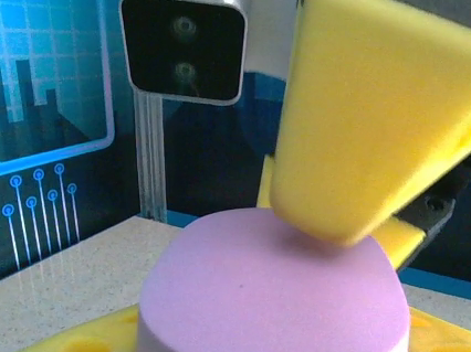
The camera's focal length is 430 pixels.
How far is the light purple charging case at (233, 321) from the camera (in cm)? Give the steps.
True size ~ 3.5 cm
Edge pixels: (139, 321), (409, 321)
Size in the image = 409 - 139 = 270 px
Distance = focal length * true size / size in the image = 430 * 3.5 / 270 = 5.6 cm
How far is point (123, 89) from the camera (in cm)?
77.6
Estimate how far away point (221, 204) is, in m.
0.812
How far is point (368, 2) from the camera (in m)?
0.062
